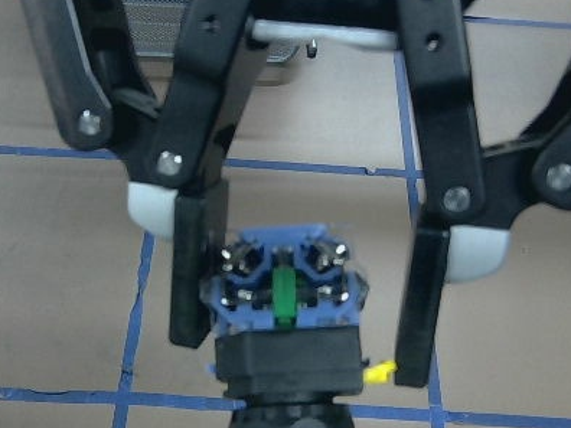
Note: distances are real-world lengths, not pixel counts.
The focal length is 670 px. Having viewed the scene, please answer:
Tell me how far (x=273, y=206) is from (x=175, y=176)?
0.47 metres

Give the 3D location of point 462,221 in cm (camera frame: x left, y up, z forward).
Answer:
(-3.7, -0.2, 13.9)

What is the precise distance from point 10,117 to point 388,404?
44.6 cm

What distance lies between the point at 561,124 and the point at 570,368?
46.8 centimetres

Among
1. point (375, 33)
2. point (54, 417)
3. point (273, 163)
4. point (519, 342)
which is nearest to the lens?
point (375, 33)

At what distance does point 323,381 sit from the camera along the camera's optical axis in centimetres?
15.0

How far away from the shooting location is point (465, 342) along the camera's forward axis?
548mm

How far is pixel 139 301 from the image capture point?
0.55m

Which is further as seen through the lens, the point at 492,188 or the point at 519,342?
the point at 519,342

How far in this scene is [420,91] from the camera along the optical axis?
130 millimetres

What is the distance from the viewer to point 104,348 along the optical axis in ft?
1.71

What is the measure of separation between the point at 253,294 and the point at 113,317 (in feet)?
1.35

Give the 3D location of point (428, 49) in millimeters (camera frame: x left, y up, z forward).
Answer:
(-27, 31, 127)

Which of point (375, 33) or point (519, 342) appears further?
point (519, 342)

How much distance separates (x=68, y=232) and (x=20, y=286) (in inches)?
2.45

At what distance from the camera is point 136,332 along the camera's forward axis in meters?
0.53

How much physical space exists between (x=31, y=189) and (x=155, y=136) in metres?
0.50

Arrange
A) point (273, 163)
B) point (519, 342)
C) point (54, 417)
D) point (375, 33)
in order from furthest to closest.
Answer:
1. point (273, 163)
2. point (519, 342)
3. point (54, 417)
4. point (375, 33)

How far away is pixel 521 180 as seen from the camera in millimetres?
136

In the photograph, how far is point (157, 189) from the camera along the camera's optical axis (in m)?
0.15

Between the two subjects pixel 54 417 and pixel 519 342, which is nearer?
pixel 54 417

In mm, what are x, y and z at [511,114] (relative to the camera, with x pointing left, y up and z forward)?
(-234, 103, 703)

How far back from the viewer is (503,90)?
2.372ft
